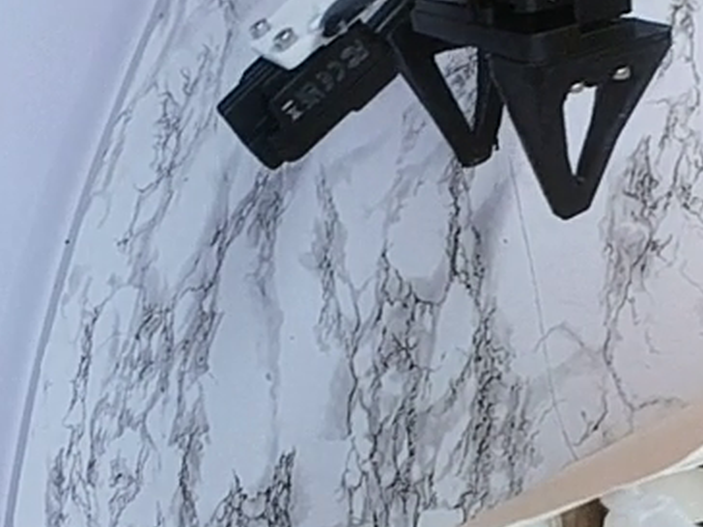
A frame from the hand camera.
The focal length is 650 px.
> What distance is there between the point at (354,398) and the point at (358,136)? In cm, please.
18.3 cm
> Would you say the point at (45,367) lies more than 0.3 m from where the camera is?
Yes
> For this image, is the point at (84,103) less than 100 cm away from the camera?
Yes
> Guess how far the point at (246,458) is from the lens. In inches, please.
17.9 in
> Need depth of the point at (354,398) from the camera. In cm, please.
42.0 cm
